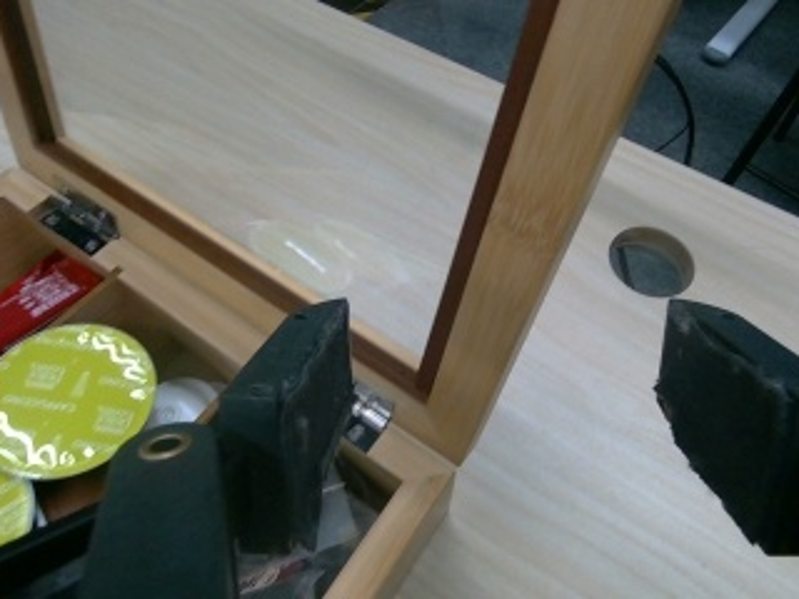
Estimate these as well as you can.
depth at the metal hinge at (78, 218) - 22.1cm
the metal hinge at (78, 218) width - 1.8cm
